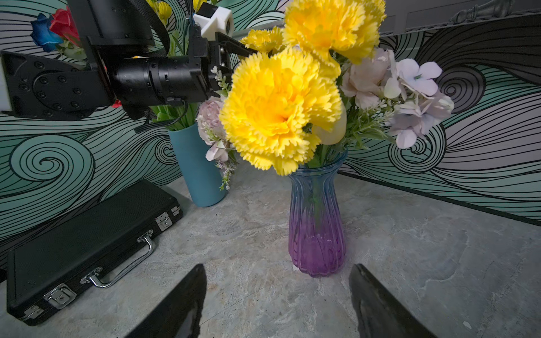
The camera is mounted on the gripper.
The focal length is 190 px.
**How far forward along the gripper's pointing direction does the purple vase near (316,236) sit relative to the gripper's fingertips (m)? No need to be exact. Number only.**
0.16

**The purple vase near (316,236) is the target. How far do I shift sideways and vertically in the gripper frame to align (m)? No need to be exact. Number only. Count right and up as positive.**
[0.06, -0.14]

